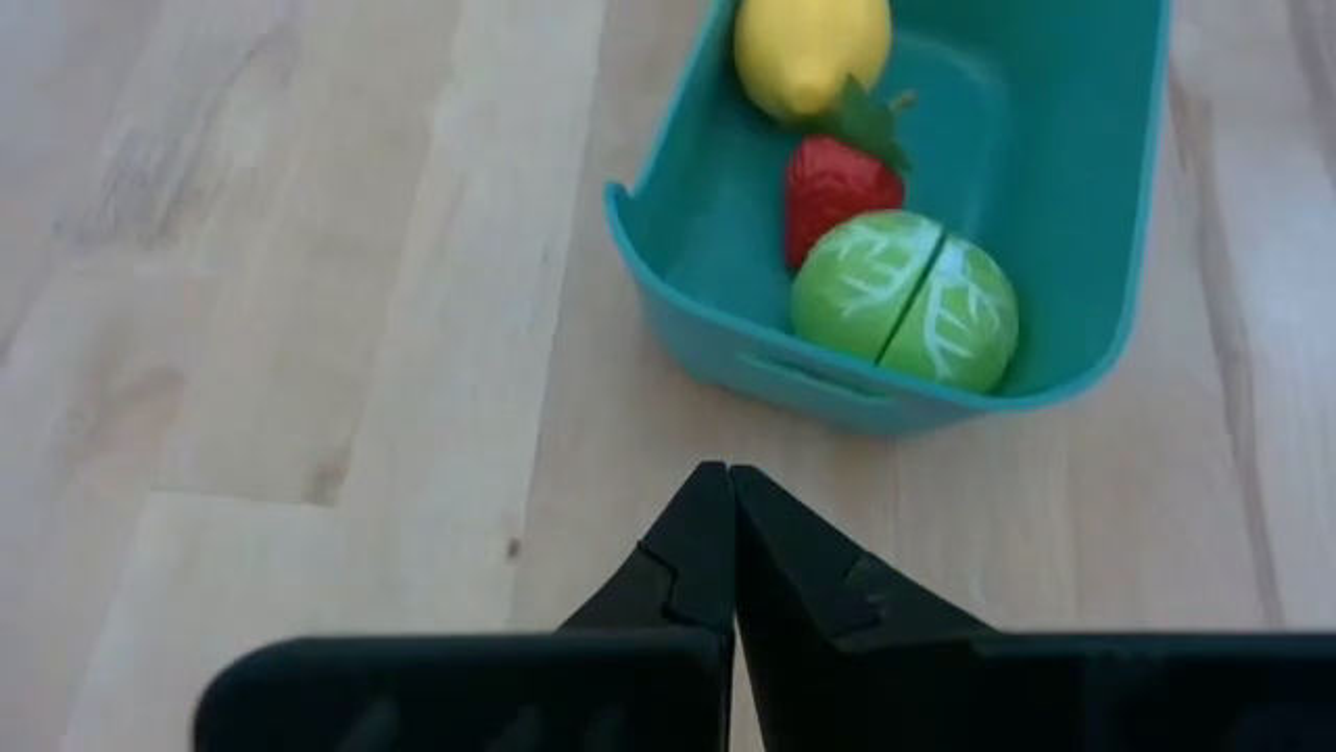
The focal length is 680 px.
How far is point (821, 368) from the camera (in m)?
0.14
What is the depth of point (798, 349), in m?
0.13
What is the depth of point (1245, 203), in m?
0.20
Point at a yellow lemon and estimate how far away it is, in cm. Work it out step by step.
Position in the image: (808, 42)
Opposite edges: (735, 61), (886, 61)
Apparent size = 886 - 735 = 151 px
True size ≈ 4.0 cm
Distance = focal length × true size / apparent size = 680 × 4.0 / 151 = 18.0 cm
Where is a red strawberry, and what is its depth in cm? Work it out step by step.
Position in the image: (846, 163)
Opposite edges: (788, 171), (900, 178)
Apparent size = √((900 - 788)² + (178 - 171)²) = 112 px
True size ≈ 2.8 cm
Distance = focal length × true size / apparent size = 680 × 2.8 / 112 = 17.0 cm
